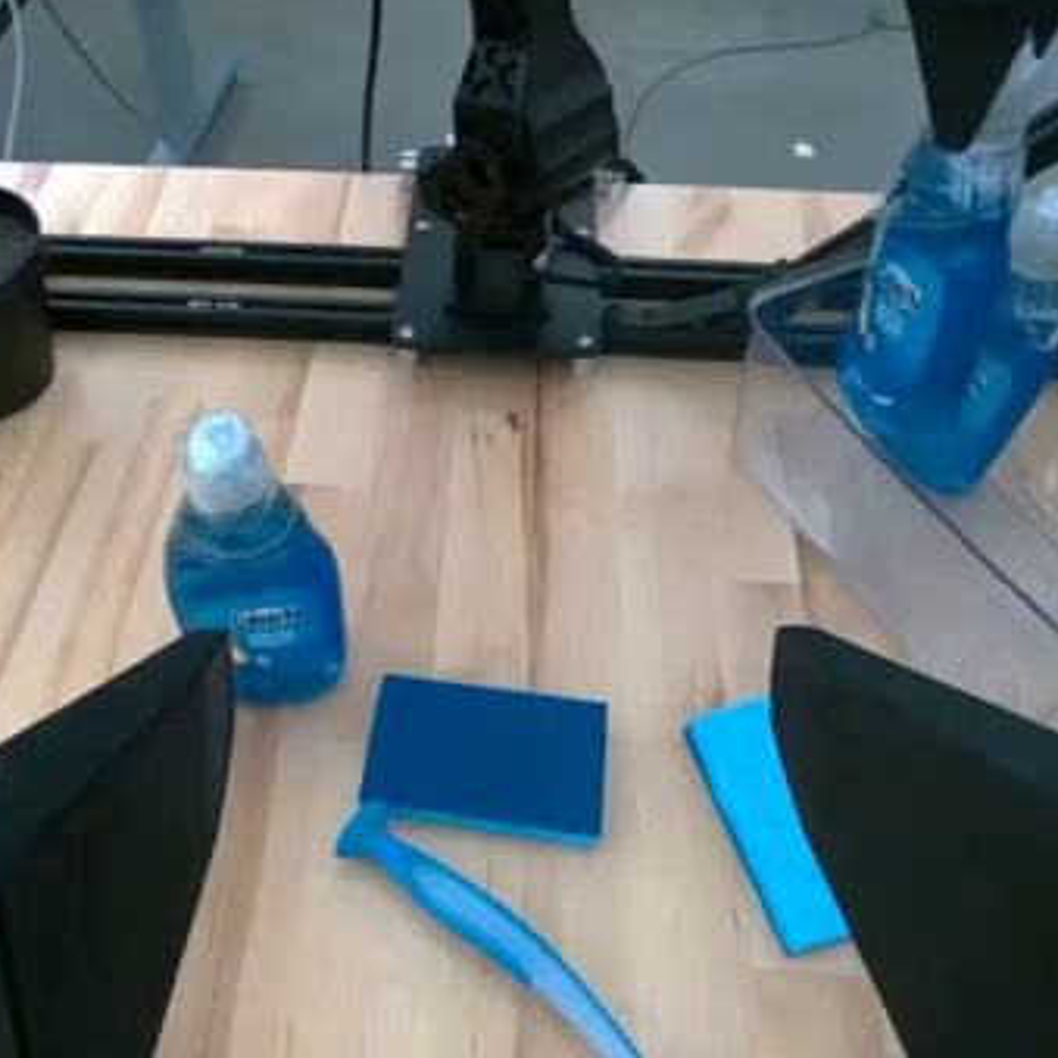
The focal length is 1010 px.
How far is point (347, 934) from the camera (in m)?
0.411
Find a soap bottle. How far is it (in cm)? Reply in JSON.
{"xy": [1053, 220], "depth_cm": 43.9}
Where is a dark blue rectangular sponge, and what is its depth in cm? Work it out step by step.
Pixel: (485, 759)
Edge pixels: (369, 742), (604, 774)
Apparent span = sqrt((604 - 369)^2 + (774 - 742)^2) = 237 px
True span ≈ 10.4 cm
Depth = focal length * true span / apparent span = 1010 * 10.4 / 237 = 44.3 cm
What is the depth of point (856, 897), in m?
0.090
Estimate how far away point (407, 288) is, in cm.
62.8
